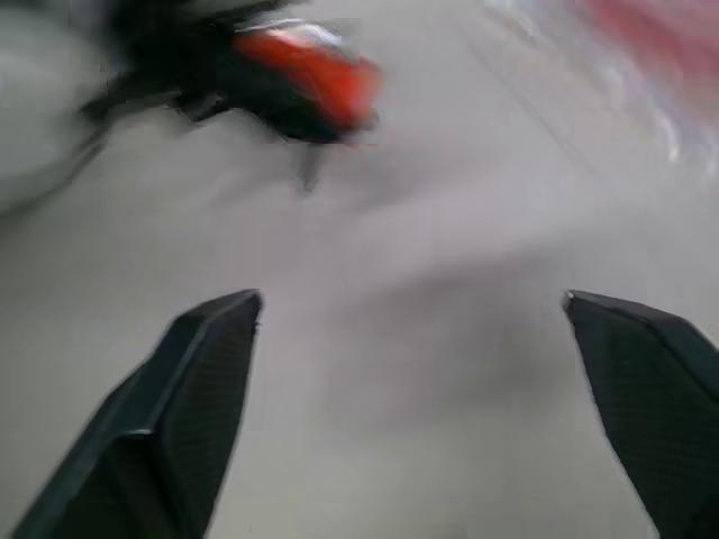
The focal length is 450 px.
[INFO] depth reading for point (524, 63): 0.353 metres
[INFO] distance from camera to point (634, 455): 0.077 metres
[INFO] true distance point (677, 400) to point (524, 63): 0.353 metres
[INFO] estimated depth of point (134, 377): 0.064 metres
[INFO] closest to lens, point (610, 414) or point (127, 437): point (127, 437)
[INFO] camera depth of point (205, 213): 0.272 metres
